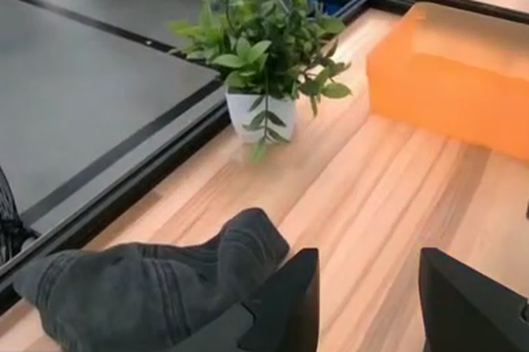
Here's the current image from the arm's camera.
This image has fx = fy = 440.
finger-to-grey hat gap (cm):
22.4
the orange tray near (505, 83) up/down offset (gripper frame) (cm; positive means down):
-1.2
the orange tray along-axis offset from the jaw tips (cm):
33.3
